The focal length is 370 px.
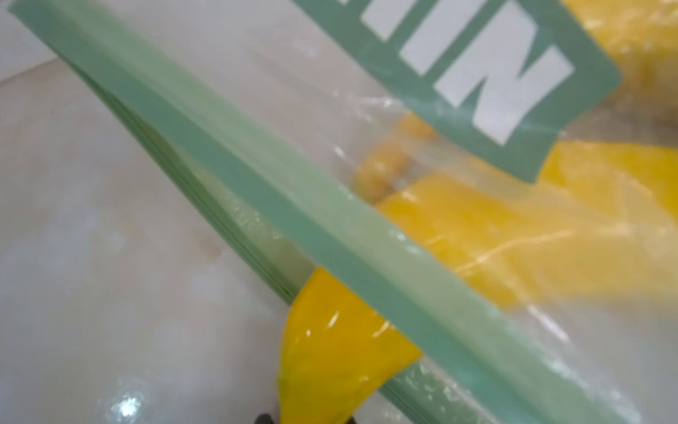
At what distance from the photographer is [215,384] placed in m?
0.098

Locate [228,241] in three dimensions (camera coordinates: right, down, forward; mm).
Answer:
(-33, 8, 106)

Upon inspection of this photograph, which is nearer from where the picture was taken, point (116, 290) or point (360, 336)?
point (360, 336)

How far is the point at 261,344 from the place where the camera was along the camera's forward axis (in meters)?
0.101

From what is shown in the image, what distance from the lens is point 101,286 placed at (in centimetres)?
10.1

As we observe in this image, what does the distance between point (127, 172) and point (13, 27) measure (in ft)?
0.141

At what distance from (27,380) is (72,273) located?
0.029 meters

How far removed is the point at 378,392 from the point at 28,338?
0.099m

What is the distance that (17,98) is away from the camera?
0.111 m

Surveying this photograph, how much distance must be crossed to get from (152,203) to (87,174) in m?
0.023

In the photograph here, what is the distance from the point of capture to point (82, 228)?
104 millimetres

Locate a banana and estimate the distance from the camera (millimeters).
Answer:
(332, 341), 81 millimeters

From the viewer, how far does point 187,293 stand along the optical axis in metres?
0.103

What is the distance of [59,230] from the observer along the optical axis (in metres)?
0.104

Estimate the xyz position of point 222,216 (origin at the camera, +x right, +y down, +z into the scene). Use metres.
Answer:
(-0.035, 0.001, 0.108)

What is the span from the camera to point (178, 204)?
108mm
